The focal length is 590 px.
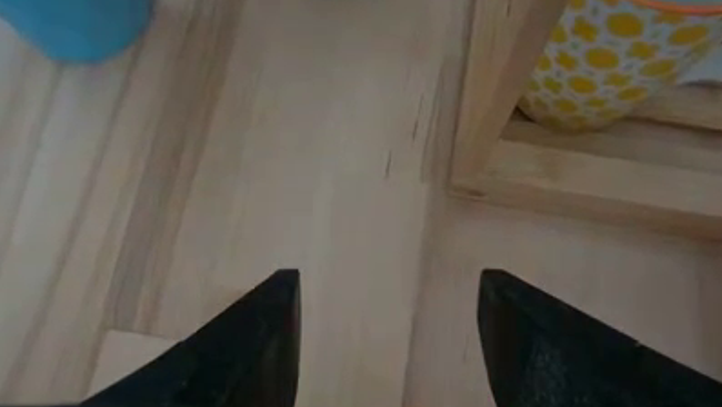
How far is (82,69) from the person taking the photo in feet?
1.006

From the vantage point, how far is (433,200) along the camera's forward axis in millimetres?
282

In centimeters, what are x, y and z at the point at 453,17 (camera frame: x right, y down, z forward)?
(5.0, -10.1, 31.8)

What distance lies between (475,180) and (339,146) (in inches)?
2.77

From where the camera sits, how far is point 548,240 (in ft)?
0.904

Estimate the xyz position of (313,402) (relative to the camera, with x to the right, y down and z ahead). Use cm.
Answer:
(-2.0, 8.5, 25.1)

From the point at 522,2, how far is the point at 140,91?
8.39 inches

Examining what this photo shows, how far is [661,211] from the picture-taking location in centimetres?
25.8

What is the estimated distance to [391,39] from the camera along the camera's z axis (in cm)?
31.4

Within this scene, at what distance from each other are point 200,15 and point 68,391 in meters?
0.200

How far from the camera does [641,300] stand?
0.266 m

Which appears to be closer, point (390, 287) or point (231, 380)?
point (231, 380)

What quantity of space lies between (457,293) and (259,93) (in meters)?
0.141

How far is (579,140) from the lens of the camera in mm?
287

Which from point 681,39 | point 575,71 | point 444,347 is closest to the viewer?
point 681,39

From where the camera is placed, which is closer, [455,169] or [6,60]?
[455,169]

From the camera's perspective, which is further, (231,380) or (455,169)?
(455,169)

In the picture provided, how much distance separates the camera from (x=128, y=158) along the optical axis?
0.949ft

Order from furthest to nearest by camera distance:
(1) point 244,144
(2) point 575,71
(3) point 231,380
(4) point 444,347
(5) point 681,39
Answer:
(1) point 244,144, (4) point 444,347, (2) point 575,71, (5) point 681,39, (3) point 231,380

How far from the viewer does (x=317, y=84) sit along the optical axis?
0.304 metres

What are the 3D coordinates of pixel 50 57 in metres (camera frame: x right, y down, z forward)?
(-0.165, -0.078, 0.306)

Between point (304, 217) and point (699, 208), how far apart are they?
0.569 feet

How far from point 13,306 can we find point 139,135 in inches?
3.88
